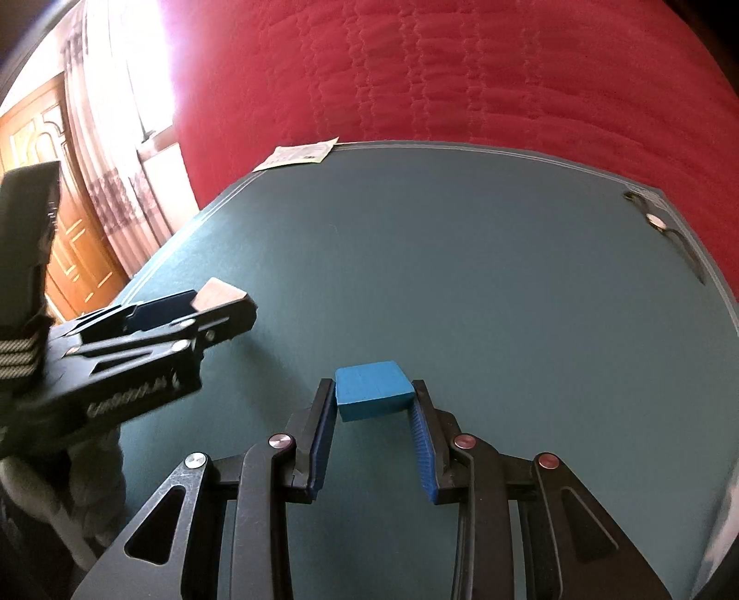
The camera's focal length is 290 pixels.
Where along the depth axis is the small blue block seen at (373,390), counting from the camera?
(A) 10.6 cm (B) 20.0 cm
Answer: A
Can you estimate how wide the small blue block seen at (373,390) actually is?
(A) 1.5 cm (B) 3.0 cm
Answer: B
